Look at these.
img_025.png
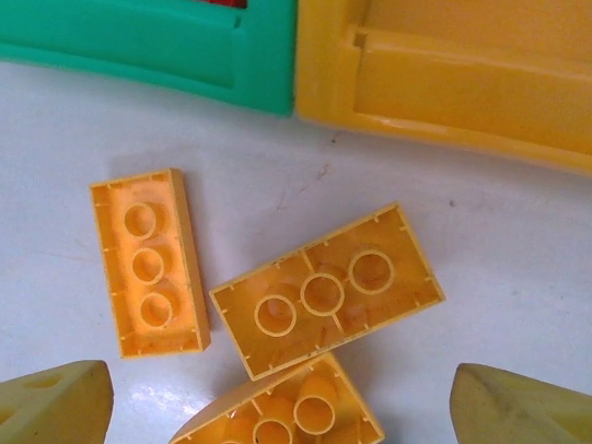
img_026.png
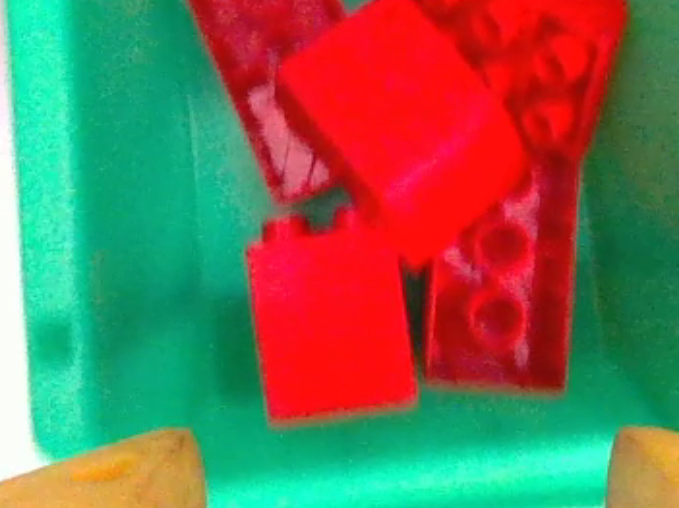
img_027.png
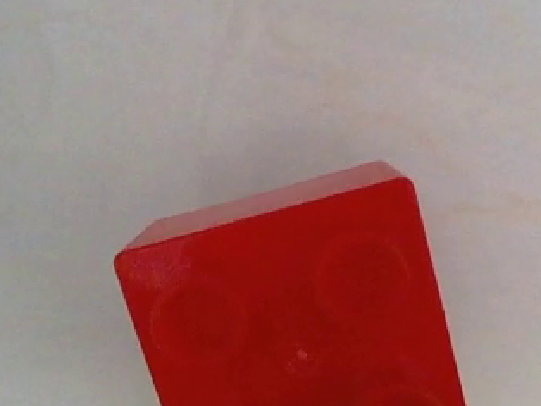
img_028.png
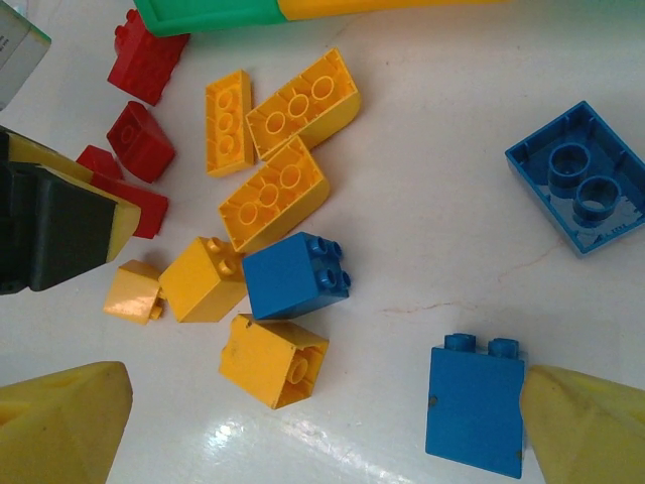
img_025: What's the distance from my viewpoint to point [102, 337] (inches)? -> Depth: 6.5 in.
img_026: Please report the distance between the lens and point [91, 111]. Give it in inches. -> Its depth is about 4.9 in.
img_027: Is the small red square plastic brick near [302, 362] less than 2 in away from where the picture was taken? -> no
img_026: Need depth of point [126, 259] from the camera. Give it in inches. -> About 5.4 in.
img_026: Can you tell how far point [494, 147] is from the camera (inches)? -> It's about 5.9 in away.
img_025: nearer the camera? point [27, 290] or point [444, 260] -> Point [444, 260] sits closer.
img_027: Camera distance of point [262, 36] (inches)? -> 4.9 in.
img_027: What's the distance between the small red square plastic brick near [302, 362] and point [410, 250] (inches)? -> Around 0.7 in, point to point.
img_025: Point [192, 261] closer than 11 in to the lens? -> yes
